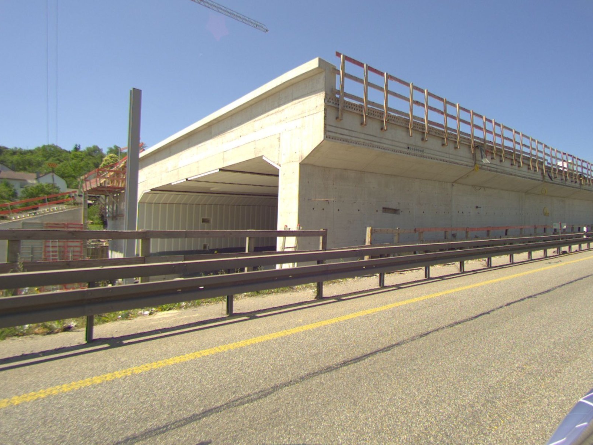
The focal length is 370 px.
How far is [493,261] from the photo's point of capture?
1356 cm

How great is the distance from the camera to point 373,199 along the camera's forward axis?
47.6 feet

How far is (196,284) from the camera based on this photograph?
22321mm

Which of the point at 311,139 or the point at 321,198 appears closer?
the point at 311,139

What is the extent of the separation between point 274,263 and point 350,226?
24.9 feet

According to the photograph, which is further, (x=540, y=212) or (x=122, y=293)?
(x=540, y=212)

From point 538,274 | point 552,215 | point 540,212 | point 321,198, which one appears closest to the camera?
point 538,274

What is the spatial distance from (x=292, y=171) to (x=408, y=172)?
594cm

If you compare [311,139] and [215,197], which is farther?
[215,197]

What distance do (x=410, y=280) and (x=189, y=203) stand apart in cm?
2111

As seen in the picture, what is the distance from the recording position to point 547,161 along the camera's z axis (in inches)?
944

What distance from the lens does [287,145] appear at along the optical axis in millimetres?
12545

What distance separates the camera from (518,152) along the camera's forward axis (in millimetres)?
21297

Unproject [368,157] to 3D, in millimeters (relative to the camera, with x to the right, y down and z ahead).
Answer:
(2607, -2240, 13220)

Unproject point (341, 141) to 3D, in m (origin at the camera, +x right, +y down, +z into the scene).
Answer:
(1.42, -2.47, 11.65)

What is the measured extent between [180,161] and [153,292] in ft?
27.8

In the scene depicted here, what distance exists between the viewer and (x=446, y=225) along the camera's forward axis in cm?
1807

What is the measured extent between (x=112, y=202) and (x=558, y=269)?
28.8 m

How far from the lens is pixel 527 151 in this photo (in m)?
21.9

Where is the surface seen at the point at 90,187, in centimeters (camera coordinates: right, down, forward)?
(-1507, -248, 2684)

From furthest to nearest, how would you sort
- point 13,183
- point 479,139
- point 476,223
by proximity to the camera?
1. point 13,183
2. point 476,223
3. point 479,139

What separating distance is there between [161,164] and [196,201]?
6.07 meters

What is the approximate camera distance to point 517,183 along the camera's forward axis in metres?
22.7
